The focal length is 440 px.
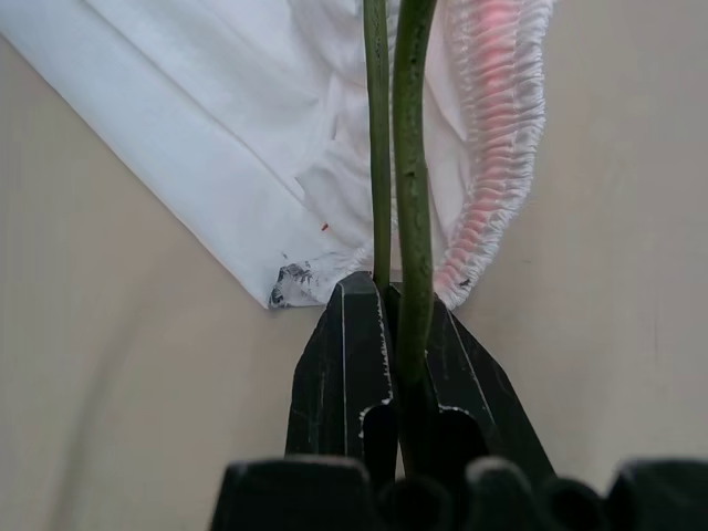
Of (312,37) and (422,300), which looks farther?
(312,37)

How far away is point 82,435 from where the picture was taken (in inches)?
5.93

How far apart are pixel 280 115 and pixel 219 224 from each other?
4.4cm

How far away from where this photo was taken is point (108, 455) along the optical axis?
151mm

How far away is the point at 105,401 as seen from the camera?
5.96 inches

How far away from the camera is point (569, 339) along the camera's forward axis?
15.5 cm

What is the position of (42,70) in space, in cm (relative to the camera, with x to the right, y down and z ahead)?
(-11.0, -7.0, 15.4)

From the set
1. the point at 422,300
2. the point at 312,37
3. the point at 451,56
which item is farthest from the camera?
the point at 312,37

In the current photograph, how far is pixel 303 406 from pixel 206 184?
12.0 centimetres

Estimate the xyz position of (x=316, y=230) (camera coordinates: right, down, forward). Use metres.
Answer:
(-0.011, -0.011, 0.145)

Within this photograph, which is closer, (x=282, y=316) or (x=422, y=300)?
(x=422, y=300)

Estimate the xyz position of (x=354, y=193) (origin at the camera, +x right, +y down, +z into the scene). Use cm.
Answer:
(0.2, -2.2, 13.5)

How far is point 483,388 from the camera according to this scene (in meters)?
0.062

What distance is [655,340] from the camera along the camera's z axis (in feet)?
0.524

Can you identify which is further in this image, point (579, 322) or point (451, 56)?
point (579, 322)

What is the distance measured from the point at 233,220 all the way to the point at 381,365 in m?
0.110

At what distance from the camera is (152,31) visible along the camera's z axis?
0.159 meters

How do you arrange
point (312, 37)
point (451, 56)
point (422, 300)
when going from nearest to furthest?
point (422, 300) < point (451, 56) < point (312, 37)

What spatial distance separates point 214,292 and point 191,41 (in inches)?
3.69

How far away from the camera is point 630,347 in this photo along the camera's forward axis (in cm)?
15.8

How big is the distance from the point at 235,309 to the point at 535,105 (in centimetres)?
11.3

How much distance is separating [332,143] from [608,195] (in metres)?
0.105

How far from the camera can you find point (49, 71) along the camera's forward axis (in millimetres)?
154
